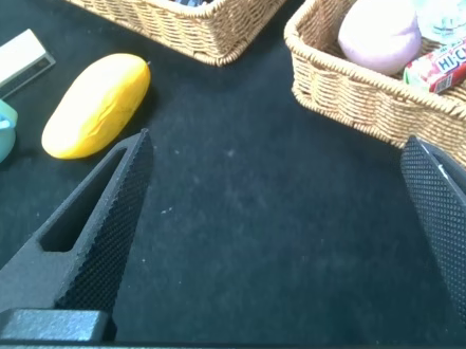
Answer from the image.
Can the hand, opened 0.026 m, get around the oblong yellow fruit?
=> no
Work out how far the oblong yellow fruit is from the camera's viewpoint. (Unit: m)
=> approx. 0.302 m
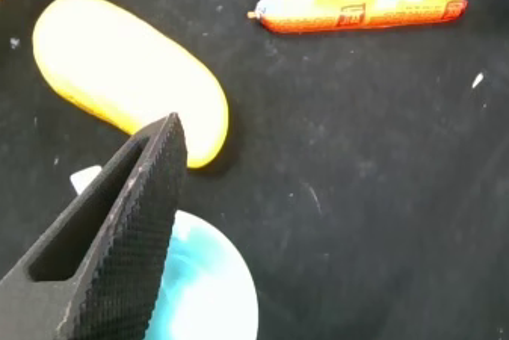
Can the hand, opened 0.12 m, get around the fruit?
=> yes
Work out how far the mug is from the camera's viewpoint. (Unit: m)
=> approx. 0.249 m
